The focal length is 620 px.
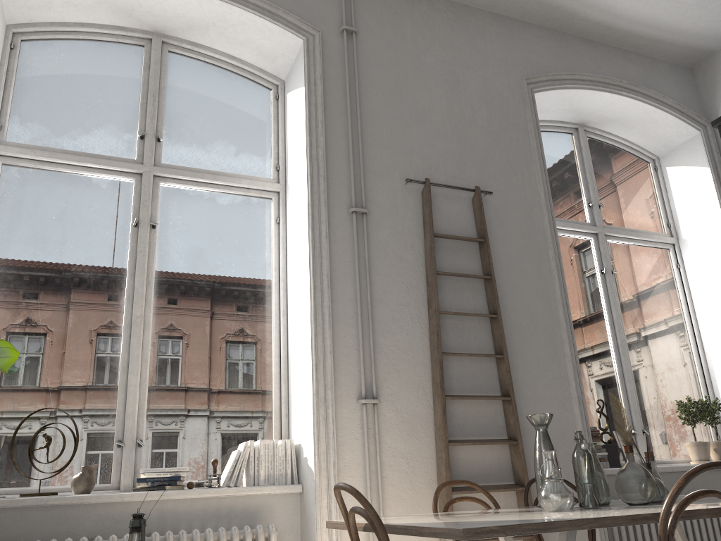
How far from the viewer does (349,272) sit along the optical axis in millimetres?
3708

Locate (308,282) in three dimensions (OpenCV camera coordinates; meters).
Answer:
(-0.30, 0.04, 3.61)

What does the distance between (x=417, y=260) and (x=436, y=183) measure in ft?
1.85

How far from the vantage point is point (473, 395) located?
373cm

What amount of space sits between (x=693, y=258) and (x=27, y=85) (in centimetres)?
533

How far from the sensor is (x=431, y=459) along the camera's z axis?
3.52 metres

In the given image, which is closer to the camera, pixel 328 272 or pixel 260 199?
pixel 328 272

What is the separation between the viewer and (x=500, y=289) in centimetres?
410

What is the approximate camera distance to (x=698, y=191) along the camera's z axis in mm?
5480

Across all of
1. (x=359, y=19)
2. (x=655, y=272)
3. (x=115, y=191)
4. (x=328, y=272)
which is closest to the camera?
(x=328, y=272)

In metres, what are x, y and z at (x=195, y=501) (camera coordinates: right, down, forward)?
(-0.86, 1.17, 3.24)

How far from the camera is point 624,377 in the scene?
4.89 metres

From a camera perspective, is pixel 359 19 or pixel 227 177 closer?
pixel 227 177

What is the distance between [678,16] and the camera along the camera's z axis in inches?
202

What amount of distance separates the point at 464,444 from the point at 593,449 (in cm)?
94

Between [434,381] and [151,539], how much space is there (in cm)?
170

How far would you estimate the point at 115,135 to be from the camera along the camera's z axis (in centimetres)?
396

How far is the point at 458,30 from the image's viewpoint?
475 centimetres

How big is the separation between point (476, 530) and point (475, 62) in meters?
3.84

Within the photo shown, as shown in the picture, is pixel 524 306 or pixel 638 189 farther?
pixel 638 189

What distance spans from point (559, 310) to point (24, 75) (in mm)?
3737

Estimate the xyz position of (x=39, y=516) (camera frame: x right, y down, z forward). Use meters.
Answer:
(-1.52, 1.14, 2.96)

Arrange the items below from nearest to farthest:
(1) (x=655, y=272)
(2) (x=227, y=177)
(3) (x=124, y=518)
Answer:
(3) (x=124, y=518)
(2) (x=227, y=177)
(1) (x=655, y=272)
